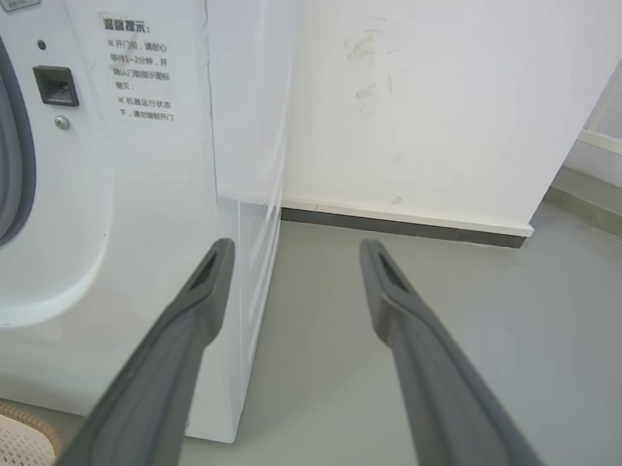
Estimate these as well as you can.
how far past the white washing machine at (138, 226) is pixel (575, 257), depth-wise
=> ~0.722m.
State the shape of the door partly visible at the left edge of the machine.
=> Round
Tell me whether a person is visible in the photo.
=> No, there is no person visible in the photo.
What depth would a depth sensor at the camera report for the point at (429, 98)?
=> ~0.732m.
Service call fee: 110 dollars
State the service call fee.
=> The service call fee is 110 dollars.
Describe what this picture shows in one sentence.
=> Two grey gripper fingers reach out over a smooth grey floor, with a white front-loading washing machine on the left and a white panel behind.
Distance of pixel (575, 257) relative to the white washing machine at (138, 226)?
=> ~1.138m.
